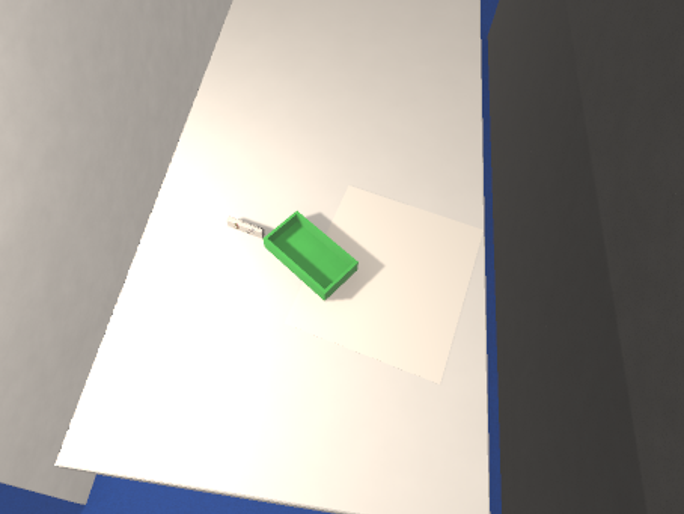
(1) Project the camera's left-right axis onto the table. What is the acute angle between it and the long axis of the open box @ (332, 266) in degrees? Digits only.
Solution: 43
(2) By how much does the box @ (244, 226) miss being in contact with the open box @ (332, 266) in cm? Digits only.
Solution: 1.2
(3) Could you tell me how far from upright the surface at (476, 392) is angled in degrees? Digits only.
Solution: 90
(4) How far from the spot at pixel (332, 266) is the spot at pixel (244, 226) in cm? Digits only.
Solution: 14.4
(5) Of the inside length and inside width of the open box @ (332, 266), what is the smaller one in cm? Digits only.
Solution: 6.0
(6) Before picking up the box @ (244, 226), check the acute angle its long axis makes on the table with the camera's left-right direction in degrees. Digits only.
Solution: 21
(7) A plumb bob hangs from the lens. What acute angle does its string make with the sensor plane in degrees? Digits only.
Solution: 61
